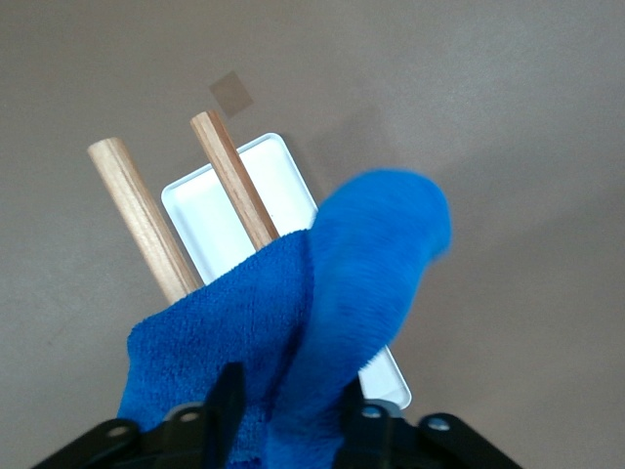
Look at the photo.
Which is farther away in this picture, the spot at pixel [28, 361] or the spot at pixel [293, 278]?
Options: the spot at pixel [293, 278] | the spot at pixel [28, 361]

the spot at pixel [28, 361]

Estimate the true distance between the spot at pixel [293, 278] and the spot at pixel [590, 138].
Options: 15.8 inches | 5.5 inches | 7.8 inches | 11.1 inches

11.1 inches

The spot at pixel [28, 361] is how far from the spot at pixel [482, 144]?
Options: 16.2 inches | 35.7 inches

16.2 inches

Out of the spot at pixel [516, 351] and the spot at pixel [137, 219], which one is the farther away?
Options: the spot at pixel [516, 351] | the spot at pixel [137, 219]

the spot at pixel [516, 351]

